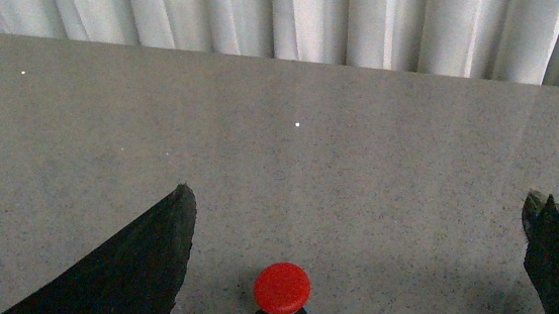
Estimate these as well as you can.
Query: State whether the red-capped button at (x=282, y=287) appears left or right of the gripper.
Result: left
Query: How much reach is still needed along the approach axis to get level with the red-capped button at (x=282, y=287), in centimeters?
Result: 9.8 cm
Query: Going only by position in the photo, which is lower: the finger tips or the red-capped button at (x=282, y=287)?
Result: the red-capped button at (x=282, y=287)
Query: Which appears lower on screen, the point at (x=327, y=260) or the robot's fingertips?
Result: the point at (x=327, y=260)
